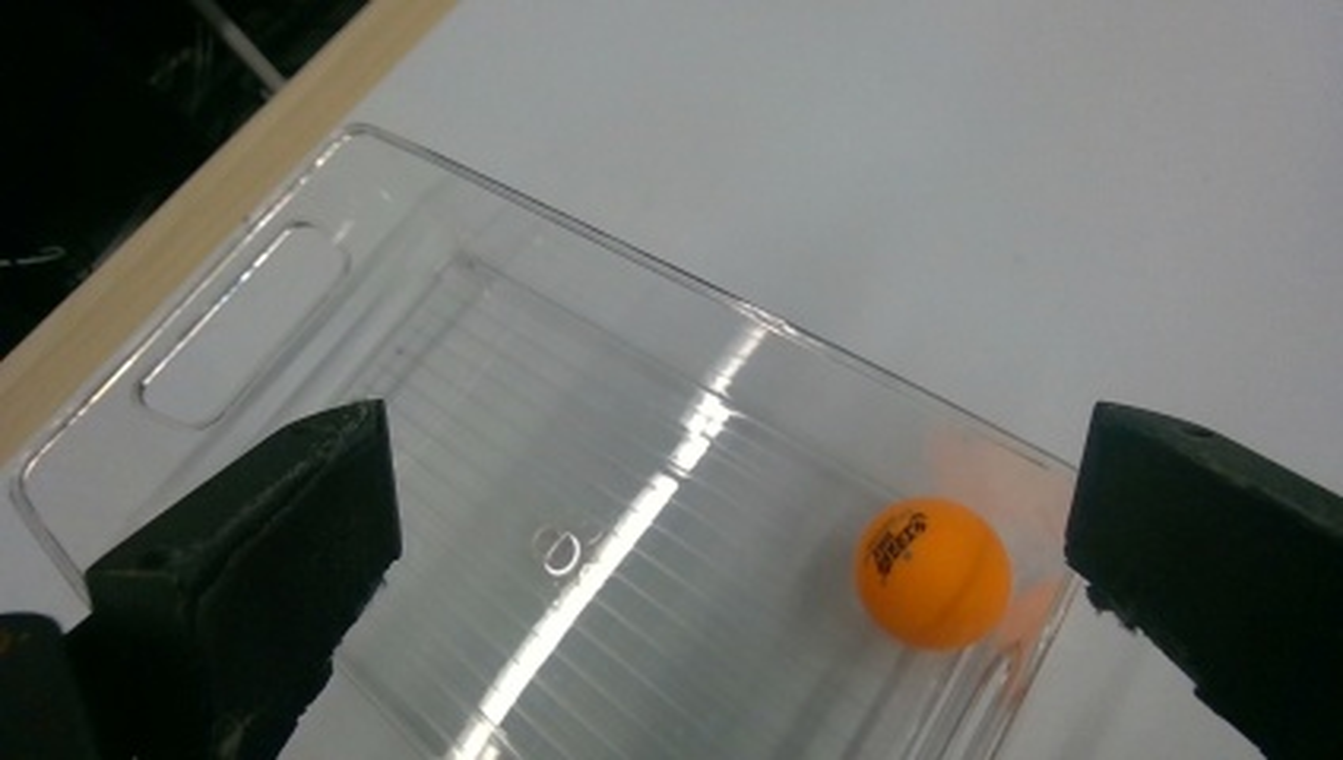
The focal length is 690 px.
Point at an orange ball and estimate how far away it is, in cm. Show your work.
Location: (935, 565)
Edge pixels: (856, 573), (1008, 573)
Apparent size = 1008 - 856 = 152 px
Actual size ≈ 3.7 cm
Depth = focal length * actual size / apparent size = 690 * 3.7 / 152 = 16.8 cm
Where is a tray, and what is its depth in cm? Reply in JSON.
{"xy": [654, 451], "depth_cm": 24.9}
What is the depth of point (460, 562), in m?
0.249
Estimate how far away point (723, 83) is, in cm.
31.9
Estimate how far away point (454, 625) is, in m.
0.240
